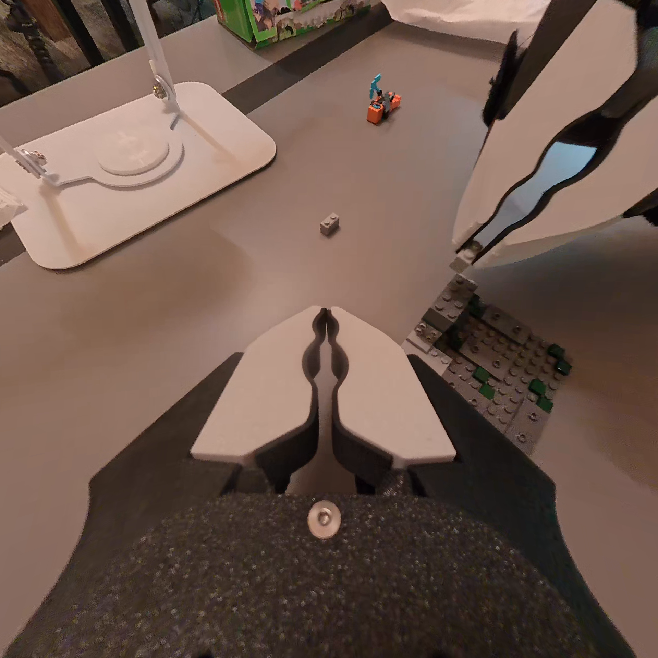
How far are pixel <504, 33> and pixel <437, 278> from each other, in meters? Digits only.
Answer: 0.35
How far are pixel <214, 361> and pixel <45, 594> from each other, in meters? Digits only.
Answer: 0.14
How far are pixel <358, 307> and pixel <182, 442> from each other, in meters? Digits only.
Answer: 0.16
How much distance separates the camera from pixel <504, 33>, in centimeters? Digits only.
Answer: 32
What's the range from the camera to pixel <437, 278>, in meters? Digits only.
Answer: 0.22
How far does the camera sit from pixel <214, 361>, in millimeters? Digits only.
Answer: 189
